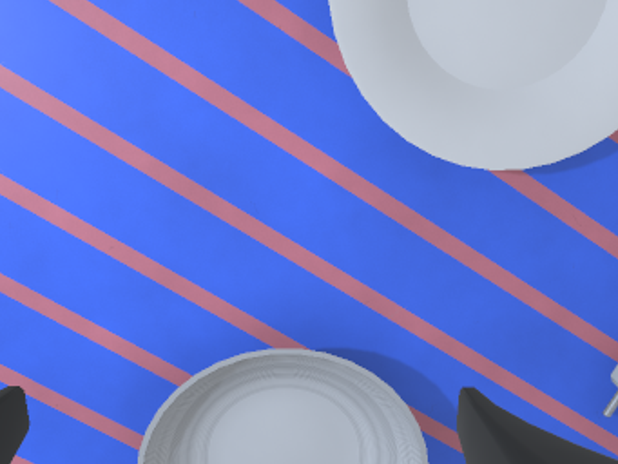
| the surface at column 194, row 64 distance to camera (metres) | 0.29 |
| the surface at column 67, row 446 z distance from camera (metres) | 0.33 |
| the surface at column 432, row 183 depth value (metres) | 0.30 |
| the surface at column 336, row 249 range from camera (metres) | 0.31 |
| the surface at column 598, row 415 depth from viewpoint (metres) | 0.34 |
| the surface at column 392, row 444 range from camera (metres) | 0.32 |
| distance from camera to the surface at column 142, row 377 (metres) | 0.32 |
| dist the surface at column 392, row 444 to the surface at column 194, row 64 (metres) | 0.22 |
